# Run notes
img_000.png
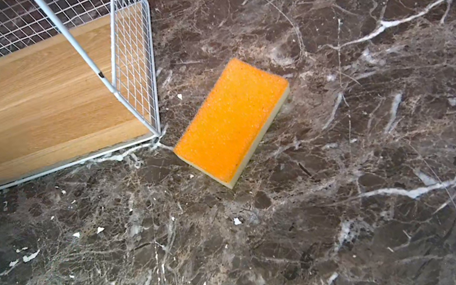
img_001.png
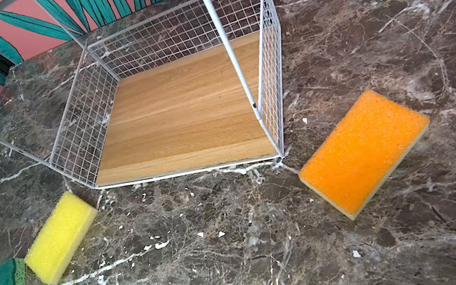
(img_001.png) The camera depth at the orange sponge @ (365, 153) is two hundred eighty-one millimetres.
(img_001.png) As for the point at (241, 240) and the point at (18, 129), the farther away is the point at (18, 129).
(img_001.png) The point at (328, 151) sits three hundred millimetres from the camera.
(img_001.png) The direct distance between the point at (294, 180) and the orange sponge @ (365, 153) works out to eighty millimetres.
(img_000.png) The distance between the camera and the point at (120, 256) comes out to two hundred eighty-one millimetres.
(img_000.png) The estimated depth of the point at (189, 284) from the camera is two hundred fifty-two millimetres.
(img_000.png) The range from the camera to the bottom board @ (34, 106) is three hundred eighty-four millimetres.
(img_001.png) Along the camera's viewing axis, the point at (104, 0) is six hundred seventy-six millimetres out.
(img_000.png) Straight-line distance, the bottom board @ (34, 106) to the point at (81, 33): one hundred eleven millimetres.
